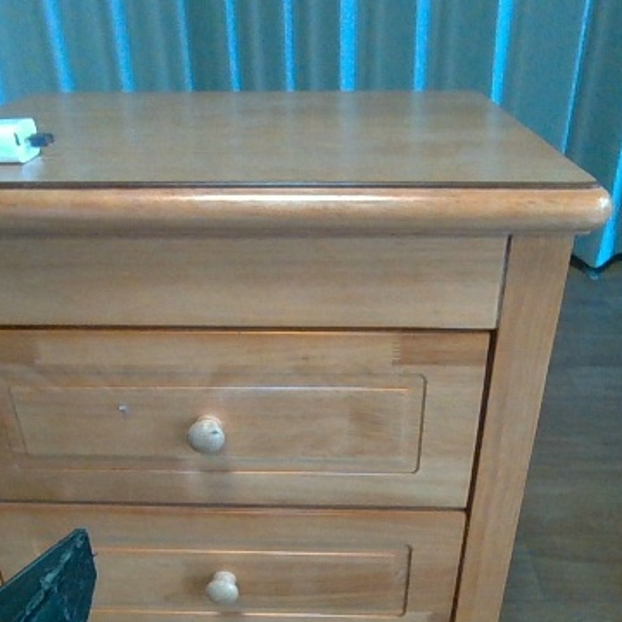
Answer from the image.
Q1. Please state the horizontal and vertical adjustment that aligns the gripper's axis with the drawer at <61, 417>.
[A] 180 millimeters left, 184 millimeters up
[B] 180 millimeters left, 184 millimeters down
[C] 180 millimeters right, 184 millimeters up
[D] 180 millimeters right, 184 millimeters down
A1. [B]

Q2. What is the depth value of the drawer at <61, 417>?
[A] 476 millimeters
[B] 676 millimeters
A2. [A]

